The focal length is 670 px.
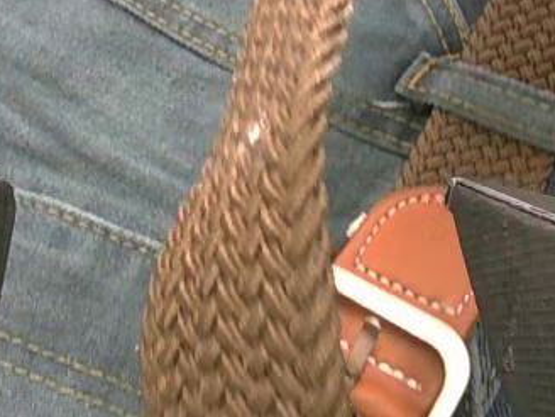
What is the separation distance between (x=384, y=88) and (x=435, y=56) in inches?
0.66

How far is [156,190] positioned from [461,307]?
0.258 feet

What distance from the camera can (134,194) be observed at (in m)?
0.17

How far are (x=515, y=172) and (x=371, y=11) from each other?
0.07 metres

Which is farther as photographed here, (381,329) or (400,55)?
(400,55)

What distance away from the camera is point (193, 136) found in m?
0.18

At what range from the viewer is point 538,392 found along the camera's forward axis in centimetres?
8.8

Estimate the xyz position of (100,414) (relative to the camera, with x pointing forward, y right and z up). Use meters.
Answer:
(0.151, -0.041, -0.047)

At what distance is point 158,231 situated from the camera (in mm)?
166

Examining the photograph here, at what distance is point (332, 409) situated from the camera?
0.07 meters

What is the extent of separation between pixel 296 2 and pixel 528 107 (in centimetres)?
8.2

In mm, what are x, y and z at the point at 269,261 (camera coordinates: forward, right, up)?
(81, -1, -6)

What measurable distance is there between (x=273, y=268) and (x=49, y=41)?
0.441 feet

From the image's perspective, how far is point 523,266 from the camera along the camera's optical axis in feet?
0.29

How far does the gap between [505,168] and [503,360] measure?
0.07 m

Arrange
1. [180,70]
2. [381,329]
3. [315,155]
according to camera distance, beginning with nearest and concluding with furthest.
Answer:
[315,155] → [381,329] → [180,70]

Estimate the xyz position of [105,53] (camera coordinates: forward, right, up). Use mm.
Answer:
(185, -51, 45)

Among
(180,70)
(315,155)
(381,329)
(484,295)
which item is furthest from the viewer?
(180,70)

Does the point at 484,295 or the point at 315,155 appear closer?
the point at 315,155

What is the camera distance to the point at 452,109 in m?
0.17

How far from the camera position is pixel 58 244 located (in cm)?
16.2

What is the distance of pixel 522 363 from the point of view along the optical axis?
0.09 m

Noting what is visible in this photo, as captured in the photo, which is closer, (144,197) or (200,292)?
(200,292)
